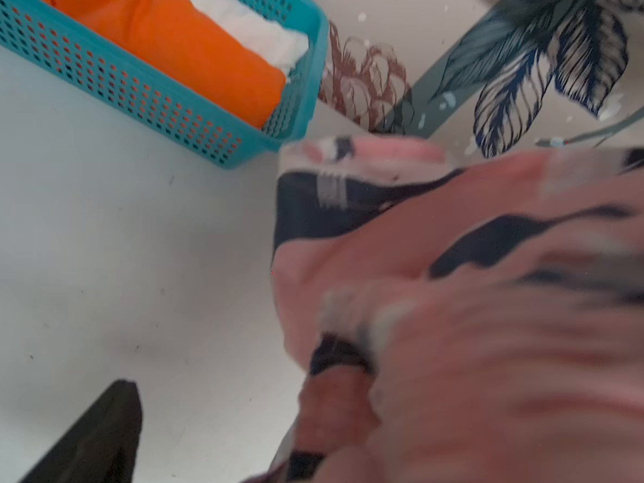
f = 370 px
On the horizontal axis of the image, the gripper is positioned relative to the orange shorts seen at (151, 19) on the right.
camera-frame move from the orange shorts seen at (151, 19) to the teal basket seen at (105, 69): 3 cm left, 5 cm down and 3 cm back
